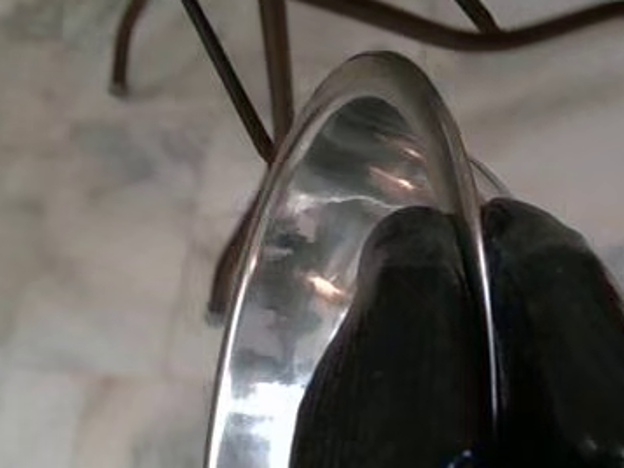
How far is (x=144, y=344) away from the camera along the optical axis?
2.965 feet

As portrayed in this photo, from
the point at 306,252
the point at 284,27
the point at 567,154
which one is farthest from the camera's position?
the point at 567,154

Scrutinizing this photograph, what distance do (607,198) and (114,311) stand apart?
0.622m

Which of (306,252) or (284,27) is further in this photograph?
(284,27)

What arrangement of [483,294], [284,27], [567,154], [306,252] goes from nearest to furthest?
1. [483,294]
2. [306,252]
3. [284,27]
4. [567,154]

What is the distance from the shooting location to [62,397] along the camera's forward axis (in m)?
0.943

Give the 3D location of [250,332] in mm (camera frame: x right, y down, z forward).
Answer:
(-18, 30, 217)

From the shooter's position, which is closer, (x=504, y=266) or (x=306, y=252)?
(x=504, y=266)

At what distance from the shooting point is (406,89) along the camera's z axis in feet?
0.385

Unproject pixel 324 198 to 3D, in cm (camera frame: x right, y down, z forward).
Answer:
(0.4, -0.9, 19.2)

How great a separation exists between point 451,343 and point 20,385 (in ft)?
3.341

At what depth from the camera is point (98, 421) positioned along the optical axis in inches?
35.59

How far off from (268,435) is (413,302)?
0.526ft

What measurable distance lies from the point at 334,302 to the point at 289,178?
0.129 ft

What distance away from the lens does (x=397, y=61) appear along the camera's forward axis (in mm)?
124

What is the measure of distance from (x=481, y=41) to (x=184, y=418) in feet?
1.783

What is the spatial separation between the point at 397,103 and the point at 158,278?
0.829 metres

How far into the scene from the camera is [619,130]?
0.693m

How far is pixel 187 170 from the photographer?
953 mm

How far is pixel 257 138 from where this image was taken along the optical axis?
72.3cm

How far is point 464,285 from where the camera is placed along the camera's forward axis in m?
0.072

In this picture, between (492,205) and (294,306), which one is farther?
(294,306)

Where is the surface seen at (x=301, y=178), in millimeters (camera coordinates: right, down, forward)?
(-2, -14, 192)
